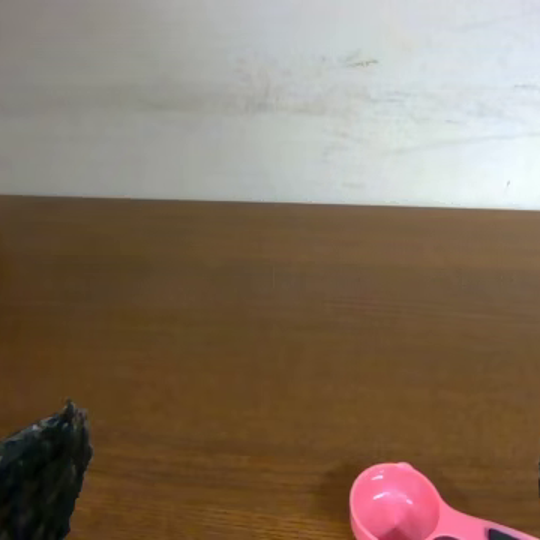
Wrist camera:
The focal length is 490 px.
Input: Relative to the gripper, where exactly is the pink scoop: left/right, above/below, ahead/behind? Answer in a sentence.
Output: 4.1 centimeters right, 15.2 centimeters down and 10.2 centimeters forward to get there.
